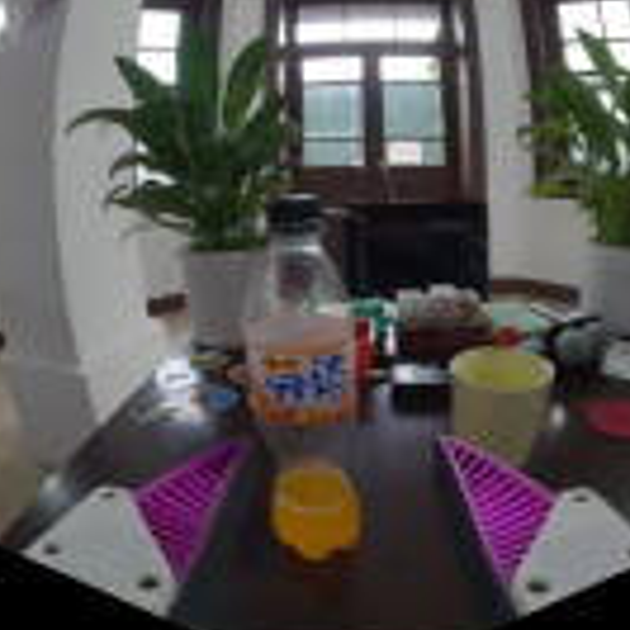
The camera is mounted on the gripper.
(1) Is the small orange cup at pixel (315,504) or the point at (281,7) the nearer one?
A. the small orange cup at pixel (315,504) B. the point at (281,7)
Solution: A.
(2) Say how far the small orange cup at pixel (315,504) is from the yellow-green cup at pixel (504,395).
A. 9.4 inches B. 6.7 inches C. 3.3 inches D. 4.7 inches
Solution: B.
(3) Does the yellow-green cup at pixel (504,395) or the point at (532,258) sit farther from the camera?
A. the point at (532,258) B. the yellow-green cup at pixel (504,395)
Solution: A.
(4) Estimate the camera's range to the point at (49,101).
A. 22.1 inches B. 37.3 inches
Solution: B.
